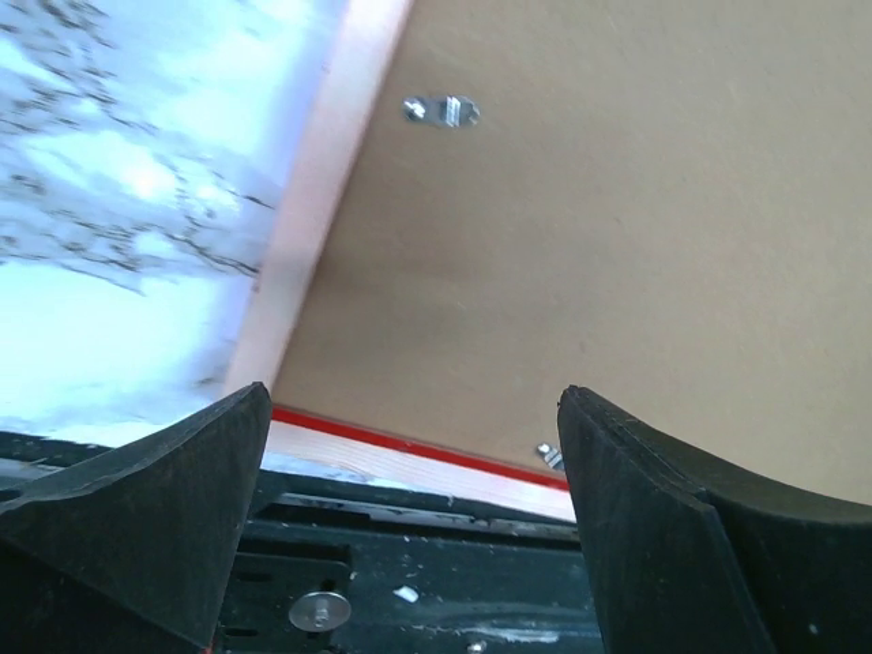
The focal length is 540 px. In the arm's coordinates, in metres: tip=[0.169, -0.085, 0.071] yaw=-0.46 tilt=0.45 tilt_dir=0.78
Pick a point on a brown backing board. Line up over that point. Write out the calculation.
Brown backing board: pixel (643, 232)
Going straight down, the gripper lands at: (397, 313)
Gap right in the image ≈ 0.094 m
Gap up in the image ≈ 0.028 m
Image right, in the arm's axes = (cos(yaw), sin(yaw)) = (cos(-0.46), sin(-0.46)) = (0.896, -0.444)
Image up, in the arm's axes = (-sin(yaw), cos(yaw)) = (0.444, 0.896)
Move = gap right * image right + gap up * image up = 0.094 * (0.896, -0.444) + 0.028 * (0.444, 0.896) = (0.097, -0.017) m
New position = tip + move = (0.169, -0.085) + (0.097, -0.017) = (0.266, -0.102) m
Distance to move = sqrt(0.097^2 + (-0.017)^2) = 0.098 m
Lined up already (within 0.02 m)? 0.098 >= 0.02, so no
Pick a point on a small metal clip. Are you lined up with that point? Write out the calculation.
Small metal clip: pixel (453, 109)
Going straight down, the gripper lands at: (397, 313)
Gap right in the image ≈ 0.020 m
Gap up in the image ≈ 0.072 m
Image right, in the arm's axes = (cos(yaw), sin(yaw)) = (cos(-0.46), sin(-0.46)) = (0.896, -0.444)
Image up, in the arm's axes = (-sin(yaw), cos(yaw)) = (0.444, 0.896)
Move = gap right * image right + gap up * image up = 0.020 * (0.896, -0.444) + 0.072 * (0.444, 0.896) = (0.050, 0.056) m
New position = tip + move = (0.169, -0.085) + (0.050, 0.056) = (0.219, -0.029) m
Distance to move = sqrt(0.050^2 + 0.056^2) = 0.075 m
Lined up (within 0.02 m)? 0.075 >= 0.02, so no
